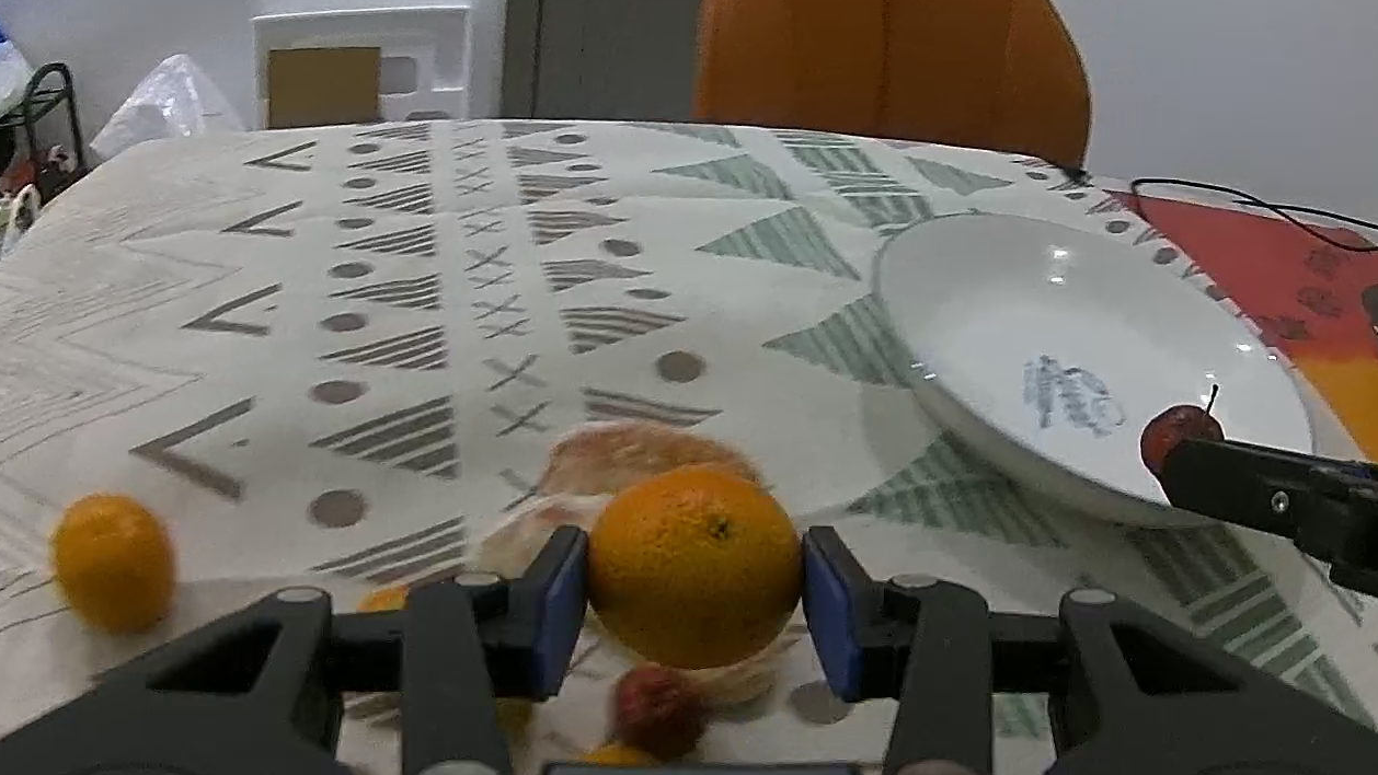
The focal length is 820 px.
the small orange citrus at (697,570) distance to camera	13 centimeters
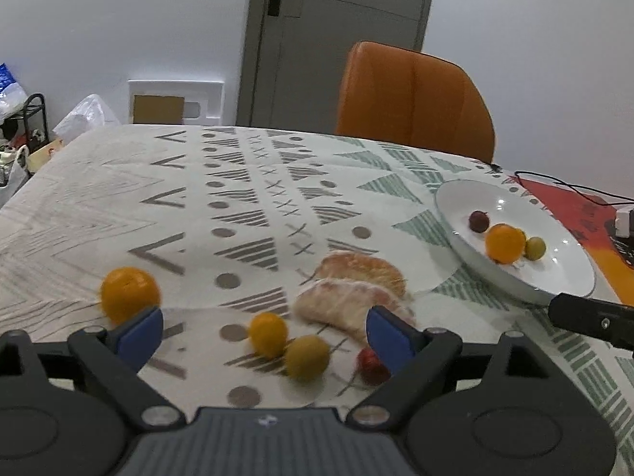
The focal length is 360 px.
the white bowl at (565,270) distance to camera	30 centimeters
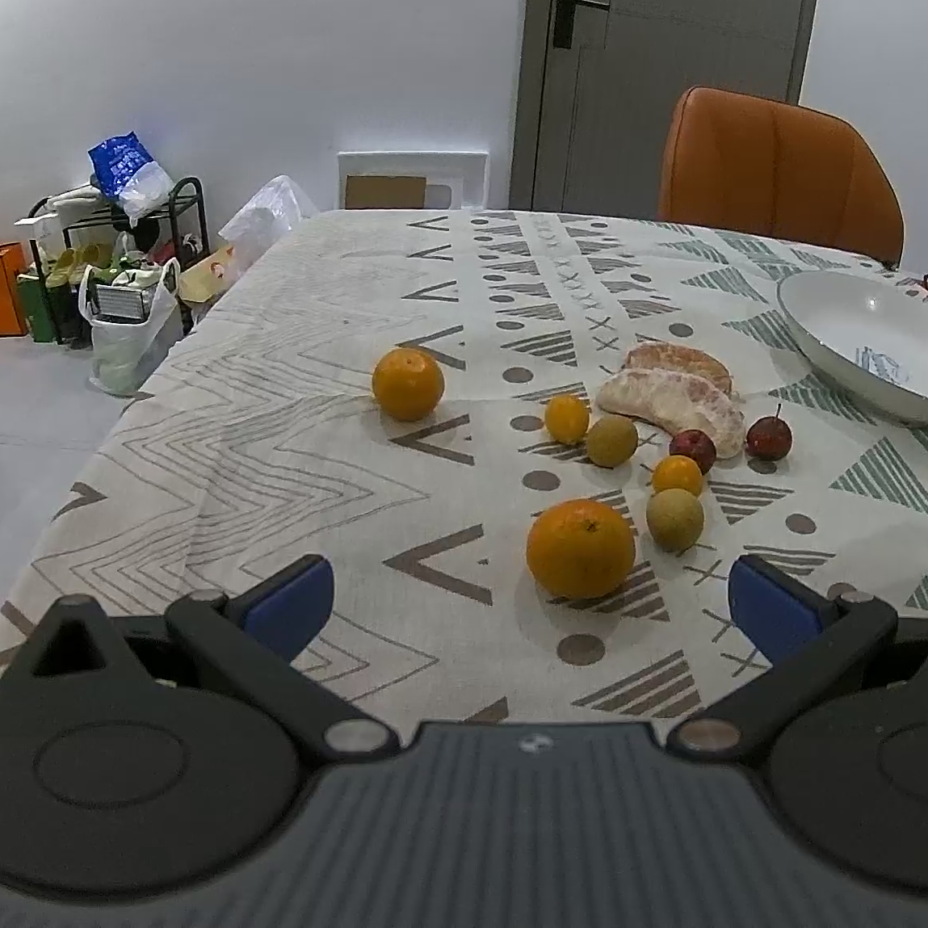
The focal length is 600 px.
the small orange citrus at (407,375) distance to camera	31 centimeters
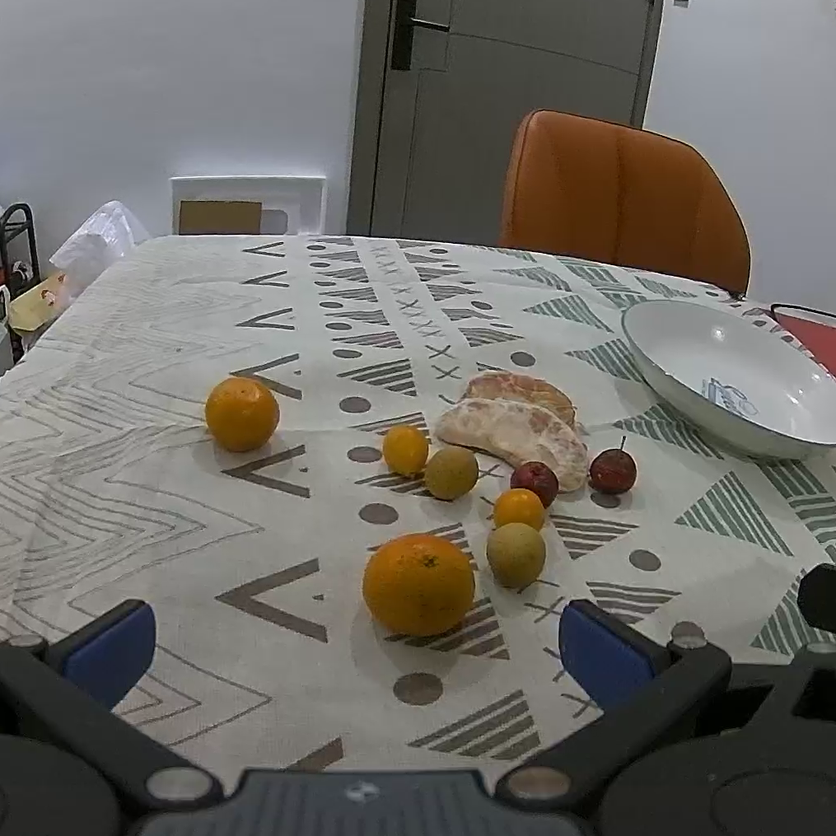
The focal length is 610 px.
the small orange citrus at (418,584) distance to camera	22 centimeters
